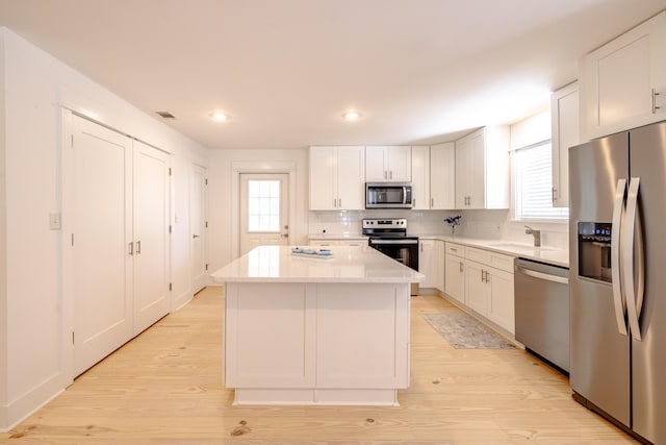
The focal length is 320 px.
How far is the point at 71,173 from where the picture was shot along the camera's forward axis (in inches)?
90.7

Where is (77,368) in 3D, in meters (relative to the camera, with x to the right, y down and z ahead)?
(-1.92, 1.10, 2.39)

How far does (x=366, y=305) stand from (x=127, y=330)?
2.46m

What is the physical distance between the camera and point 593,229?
1925mm

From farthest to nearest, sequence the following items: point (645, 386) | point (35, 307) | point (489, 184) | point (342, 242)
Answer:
point (342, 242)
point (489, 184)
point (35, 307)
point (645, 386)

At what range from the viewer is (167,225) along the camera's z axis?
3.79 m

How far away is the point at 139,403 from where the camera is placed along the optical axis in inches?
81.2

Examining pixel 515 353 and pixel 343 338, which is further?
pixel 515 353

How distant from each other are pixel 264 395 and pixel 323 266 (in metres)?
0.90

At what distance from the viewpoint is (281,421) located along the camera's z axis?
188 cm

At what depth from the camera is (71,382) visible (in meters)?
2.29

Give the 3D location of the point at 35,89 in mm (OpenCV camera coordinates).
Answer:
(-1905, -854, 2033)

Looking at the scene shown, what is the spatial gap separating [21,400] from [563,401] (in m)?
3.39

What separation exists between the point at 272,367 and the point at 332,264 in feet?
2.55

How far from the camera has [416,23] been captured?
182cm

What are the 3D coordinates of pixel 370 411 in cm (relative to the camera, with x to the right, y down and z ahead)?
(24, 118, 198)

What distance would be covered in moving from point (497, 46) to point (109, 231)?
3.35 metres

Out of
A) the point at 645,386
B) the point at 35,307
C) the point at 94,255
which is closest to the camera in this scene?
the point at 645,386

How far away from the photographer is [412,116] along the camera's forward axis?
349 centimetres

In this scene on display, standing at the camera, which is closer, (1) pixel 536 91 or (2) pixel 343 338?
(2) pixel 343 338

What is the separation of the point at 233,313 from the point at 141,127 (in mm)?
2412

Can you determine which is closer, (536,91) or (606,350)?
(606,350)

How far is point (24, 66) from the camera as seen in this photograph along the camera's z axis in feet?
6.43
